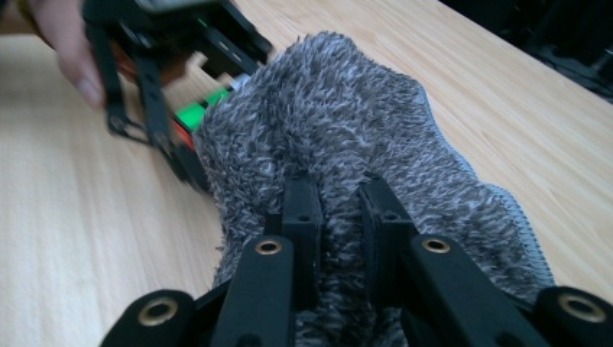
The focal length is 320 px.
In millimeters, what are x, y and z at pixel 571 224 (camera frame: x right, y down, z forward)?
(207, 40, 243)

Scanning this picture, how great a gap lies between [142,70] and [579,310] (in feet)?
0.637

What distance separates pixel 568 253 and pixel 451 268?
23.5cm

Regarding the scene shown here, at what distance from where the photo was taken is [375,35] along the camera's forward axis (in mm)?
400

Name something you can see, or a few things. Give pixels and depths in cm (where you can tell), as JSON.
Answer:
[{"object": "cube", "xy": [194, 113]}, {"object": "fuzzy grey cloth", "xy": [340, 123], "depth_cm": 10.0}]

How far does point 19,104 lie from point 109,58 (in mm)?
178

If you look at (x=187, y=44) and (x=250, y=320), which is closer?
(x=250, y=320)

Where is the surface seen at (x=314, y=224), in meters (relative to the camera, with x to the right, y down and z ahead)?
(0.002, 0.012, 0.073)

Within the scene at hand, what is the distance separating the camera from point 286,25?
1.294 feet

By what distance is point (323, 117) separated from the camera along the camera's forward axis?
0.100 metres

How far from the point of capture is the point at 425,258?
6.4 centimetres

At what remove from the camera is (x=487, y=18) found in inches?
53.07

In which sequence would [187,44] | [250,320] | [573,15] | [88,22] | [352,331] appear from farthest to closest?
[573,15]
[187,44]
[88,22]
[352,331]
[250,320]

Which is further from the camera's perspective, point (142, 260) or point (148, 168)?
point (148, 168)

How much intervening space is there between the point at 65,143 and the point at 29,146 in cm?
2.5

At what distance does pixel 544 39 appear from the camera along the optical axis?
4.695 feet

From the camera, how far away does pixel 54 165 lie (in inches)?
9.12

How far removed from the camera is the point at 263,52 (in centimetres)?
21.1
